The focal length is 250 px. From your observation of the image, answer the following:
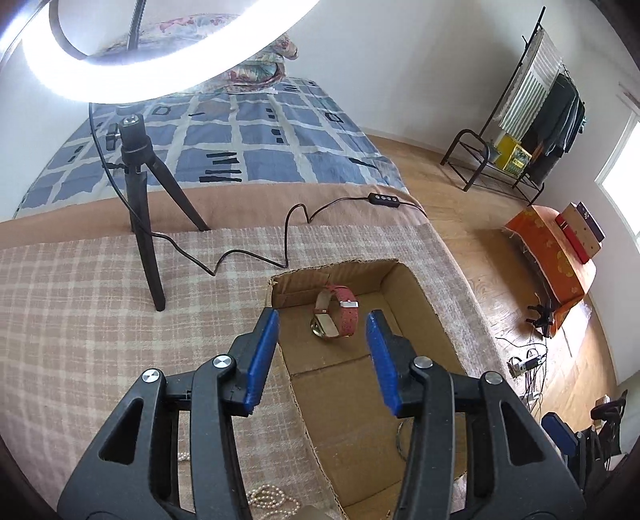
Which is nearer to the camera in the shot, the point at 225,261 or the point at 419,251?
the point at 225,261

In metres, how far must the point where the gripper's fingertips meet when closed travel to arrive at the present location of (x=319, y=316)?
0.13

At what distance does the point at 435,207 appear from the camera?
1.19 meters

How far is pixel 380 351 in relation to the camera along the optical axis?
3.56 inches

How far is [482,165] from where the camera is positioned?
1313mm

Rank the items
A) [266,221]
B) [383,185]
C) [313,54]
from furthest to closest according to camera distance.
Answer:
1. [313,54]
2. [383,185]
3. [266,221]

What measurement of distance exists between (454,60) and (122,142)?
1905mm

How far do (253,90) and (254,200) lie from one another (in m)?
0.66

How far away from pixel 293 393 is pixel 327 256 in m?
0.21

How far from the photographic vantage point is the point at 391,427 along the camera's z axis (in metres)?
0.21

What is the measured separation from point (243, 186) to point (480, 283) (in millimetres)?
1017

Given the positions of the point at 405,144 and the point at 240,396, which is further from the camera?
the point at 405,144

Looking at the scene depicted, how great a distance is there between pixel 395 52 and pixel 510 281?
146.3cm

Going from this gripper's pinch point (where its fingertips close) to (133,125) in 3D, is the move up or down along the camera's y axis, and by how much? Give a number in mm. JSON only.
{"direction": "up", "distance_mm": 141}

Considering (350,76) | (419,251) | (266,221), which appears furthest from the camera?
(350,76)

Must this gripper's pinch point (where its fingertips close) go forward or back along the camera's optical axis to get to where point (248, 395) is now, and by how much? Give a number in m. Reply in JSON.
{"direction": "back", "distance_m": 0.068}

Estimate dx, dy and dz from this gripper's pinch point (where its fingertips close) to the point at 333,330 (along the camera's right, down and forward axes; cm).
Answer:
(1.3, 4.6, 11.9)

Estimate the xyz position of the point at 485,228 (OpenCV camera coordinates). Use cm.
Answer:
(98.8, -14.7, 124.6)

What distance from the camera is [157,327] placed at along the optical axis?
0.22 meters

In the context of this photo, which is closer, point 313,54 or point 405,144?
point 313,54

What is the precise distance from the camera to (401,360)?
79 millimetres

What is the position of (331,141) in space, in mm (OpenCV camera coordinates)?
(27, -308, 634)

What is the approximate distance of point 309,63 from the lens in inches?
42.35

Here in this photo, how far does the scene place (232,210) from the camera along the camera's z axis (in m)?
0.35

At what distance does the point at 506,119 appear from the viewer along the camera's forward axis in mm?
1147

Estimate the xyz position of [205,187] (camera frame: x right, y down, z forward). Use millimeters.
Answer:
(-190, -108, 364)

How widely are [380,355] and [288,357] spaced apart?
0.566ft
